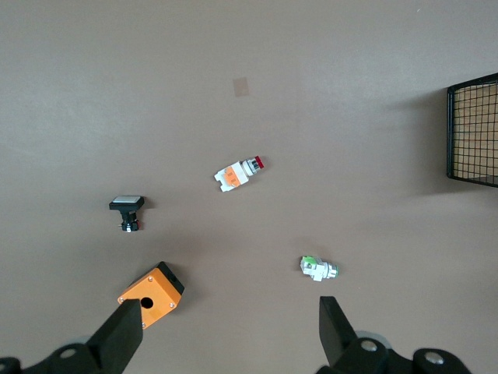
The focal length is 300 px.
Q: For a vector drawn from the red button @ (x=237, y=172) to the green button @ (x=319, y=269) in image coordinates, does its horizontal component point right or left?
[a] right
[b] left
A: [a] right
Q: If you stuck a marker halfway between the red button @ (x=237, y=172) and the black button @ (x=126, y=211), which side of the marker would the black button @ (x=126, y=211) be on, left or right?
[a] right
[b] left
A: [b] left
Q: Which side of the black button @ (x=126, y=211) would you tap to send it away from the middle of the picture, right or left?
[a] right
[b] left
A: [a] right
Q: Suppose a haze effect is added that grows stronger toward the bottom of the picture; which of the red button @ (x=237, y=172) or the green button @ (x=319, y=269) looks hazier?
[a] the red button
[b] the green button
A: [b] the green button
